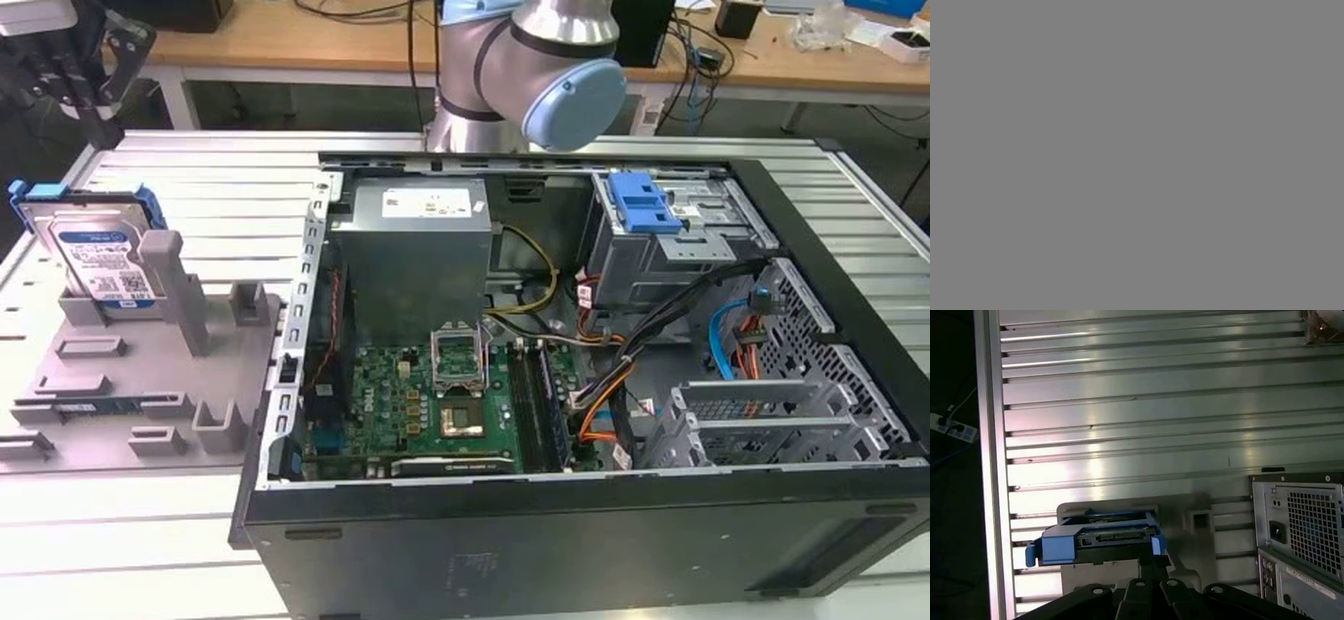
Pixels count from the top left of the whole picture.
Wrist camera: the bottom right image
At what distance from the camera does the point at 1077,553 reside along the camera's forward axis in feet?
0.70

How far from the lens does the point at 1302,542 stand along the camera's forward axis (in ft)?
0.91

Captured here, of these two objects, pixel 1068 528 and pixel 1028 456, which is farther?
pixel 1028 456

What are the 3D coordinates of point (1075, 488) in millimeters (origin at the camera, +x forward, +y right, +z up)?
(371, -87, -29)

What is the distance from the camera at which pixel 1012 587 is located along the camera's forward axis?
1.195ft

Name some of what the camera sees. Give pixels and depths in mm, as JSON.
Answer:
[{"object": "disk", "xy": [1099, 541], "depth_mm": 214}]

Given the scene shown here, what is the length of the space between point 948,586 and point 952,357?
1.08 metres

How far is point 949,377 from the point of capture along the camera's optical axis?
120.7 centimetres

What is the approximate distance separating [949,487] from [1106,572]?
46.01 inches

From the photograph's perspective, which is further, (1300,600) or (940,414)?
(940,414)

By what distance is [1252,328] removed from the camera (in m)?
0.38

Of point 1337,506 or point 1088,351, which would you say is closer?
point 1337,506

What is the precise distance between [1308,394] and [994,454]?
1.550ft

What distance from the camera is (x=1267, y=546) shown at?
1.150 feet

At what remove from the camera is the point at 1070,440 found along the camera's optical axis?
37.5 cm

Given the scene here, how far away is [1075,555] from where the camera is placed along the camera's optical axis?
0.21m

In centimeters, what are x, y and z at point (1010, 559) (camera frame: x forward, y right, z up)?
(36.6, -17.9, -13.3)

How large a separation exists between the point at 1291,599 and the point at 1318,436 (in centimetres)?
23.5
